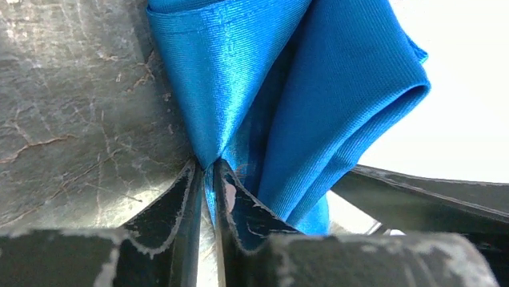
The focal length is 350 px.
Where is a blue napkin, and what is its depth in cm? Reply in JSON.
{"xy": [293, 58], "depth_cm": 13.8}
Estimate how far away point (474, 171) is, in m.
0.634
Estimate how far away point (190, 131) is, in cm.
13.0
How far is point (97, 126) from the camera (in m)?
0.110
